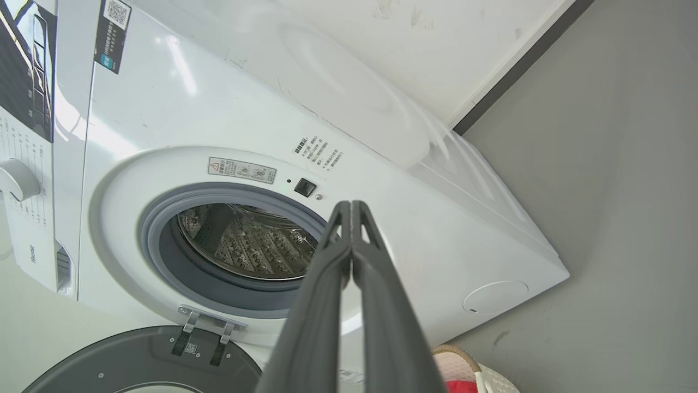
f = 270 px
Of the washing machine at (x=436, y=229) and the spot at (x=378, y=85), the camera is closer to the washing machine at (x=436, y=229).
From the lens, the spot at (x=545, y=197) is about 57.5 cm away.
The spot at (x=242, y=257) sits 70.6 cm from the camera.
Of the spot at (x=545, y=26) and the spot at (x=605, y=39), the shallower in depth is the spot at (x=605, y=39).
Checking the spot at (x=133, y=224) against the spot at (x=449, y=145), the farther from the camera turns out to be the spot at (x=449, y=145).
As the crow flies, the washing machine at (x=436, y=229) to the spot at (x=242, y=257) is 53.2 cm.
